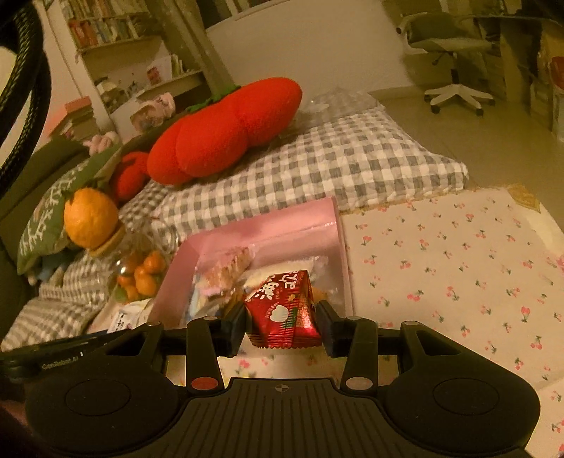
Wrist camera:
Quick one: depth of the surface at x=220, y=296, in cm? 31.6
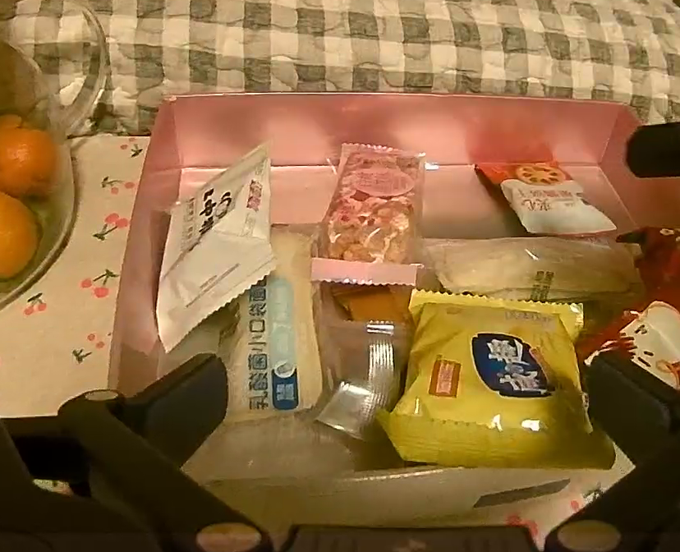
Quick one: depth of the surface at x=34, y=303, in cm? 24.5
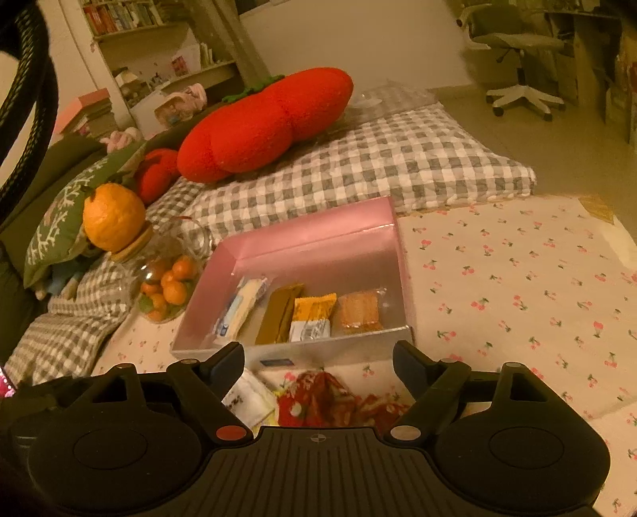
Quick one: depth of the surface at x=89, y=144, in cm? 81.2
